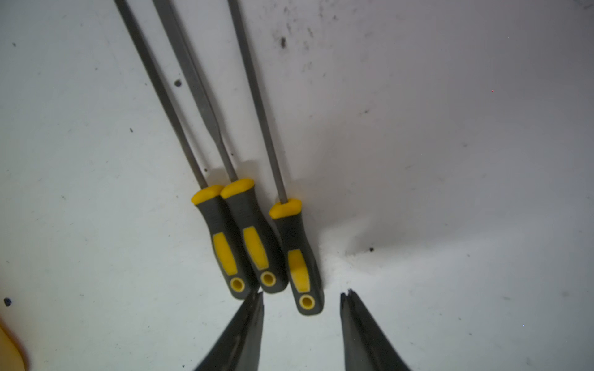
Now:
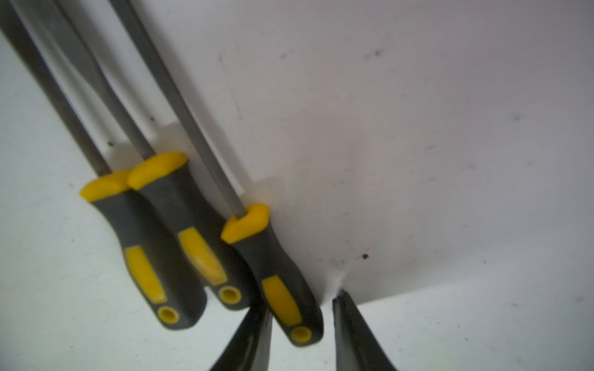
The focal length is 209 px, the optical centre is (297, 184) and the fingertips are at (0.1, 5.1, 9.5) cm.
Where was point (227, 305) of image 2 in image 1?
[265, 288]
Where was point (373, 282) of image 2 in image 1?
[379, 272]
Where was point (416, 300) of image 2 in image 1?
[416, 290]
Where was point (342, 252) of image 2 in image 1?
[354, 246]
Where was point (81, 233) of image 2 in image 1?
[176, 230]
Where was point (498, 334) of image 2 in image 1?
[497, 329]
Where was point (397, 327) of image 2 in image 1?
[404, 317]
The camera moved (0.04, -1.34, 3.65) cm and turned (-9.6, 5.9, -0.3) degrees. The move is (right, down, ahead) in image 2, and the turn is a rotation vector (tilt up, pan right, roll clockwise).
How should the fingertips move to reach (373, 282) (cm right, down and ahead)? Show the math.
Same point in image 1: (379, 272)
Lens distortion: small
Corrected for the turn = (379, 272) rotated by (9.6, -5.9, 0.3) degrees = (351, 231)
Parallax in y = 231 − 282 = -51 px
Pixels from centre = 231 − 184 = 47 px
Depth = (focal length × move down − pixels from centre × move ahead) ÷ parallax = (209 × (-1.34) − 47 × 3.65) ÷ (-51) = (-280.06 − 171.55) ÷ (-51) = -451.61 ÷ (-51) = 8.9 cm
Right of the camera ≈ 3.2 cm
Down from the camera ≈ 3.9 cm
Offset = (right, down, depth) − fingertips = (3.2, 3.9, 8.9) − (0.1, 5.1, 9.5) = (3.1, -1.2, -0.6) cm
Between the fingers? maybe
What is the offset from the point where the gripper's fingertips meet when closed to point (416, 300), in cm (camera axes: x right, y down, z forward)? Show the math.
Same point in image 1: (416, 290)
Lens distortion: small
Corrected for the turn = (416, 290) rotated by (9.6, -5.9, 0.3) degrees = (382, 246)
Parallax in y = 246 − 300 = -54 px
Pixels from centre = 246 − 184 = 62 px
Depth = (focal length × move down − pixels from centre × move ahead) ÷ parallax = (209 × (-1.34) − 62 × 3.65) ÷ (-54) = (-280.06 − 226.3) ÷ (-54) = -506.36 ÷ (-54) = 9.4 cm
Right of the camera ≈ 5.4 cm
Down from the camera ≈ 4.9 cm
Offset = (right, down, depth) − fingertips = (5.4, 4.9, 9.4) − (0.1, 5.1, 9.5) = (5.3, -0.2, -0.1) cm
Between the fingers? no
